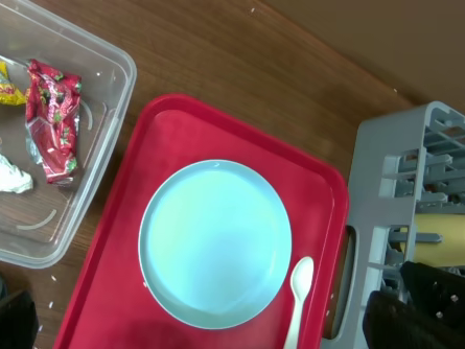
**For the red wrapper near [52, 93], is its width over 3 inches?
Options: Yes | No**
No

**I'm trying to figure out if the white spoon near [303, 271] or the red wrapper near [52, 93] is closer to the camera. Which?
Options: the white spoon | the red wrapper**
the red wrapper

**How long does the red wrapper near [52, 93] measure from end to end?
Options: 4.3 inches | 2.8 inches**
4.3 inches

